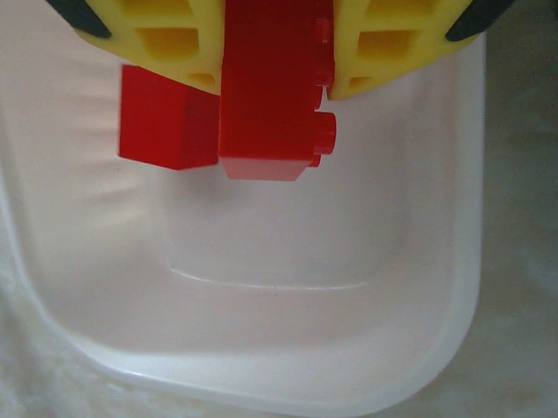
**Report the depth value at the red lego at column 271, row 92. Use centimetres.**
6.7 cm

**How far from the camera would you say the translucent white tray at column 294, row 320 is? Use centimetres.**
16.9 cm

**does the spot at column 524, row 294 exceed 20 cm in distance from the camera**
No

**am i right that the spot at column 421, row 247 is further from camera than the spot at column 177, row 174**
No

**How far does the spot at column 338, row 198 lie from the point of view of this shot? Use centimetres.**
15.6 cm

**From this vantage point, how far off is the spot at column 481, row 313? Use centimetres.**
14.8 cm

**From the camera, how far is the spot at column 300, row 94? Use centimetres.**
6.7 cm

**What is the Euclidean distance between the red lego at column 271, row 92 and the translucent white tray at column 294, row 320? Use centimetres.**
12.6 cm

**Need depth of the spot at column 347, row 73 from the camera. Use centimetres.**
7.6 cm

